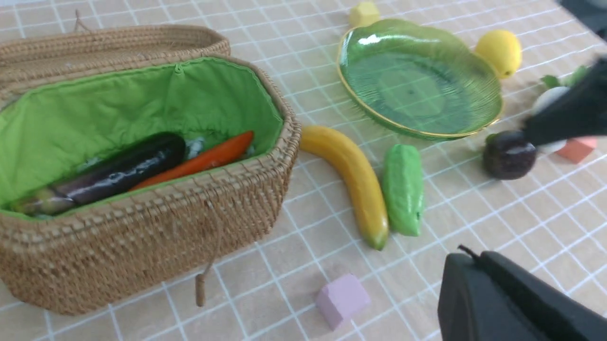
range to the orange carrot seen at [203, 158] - 16.6 inches.
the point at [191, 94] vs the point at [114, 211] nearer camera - The point at [114, 211].
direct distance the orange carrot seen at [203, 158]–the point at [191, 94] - 2.7 inches.
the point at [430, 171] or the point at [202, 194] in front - The point at [202, 194].
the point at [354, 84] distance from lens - 25.2 inches.
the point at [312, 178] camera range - 20.8 inches.
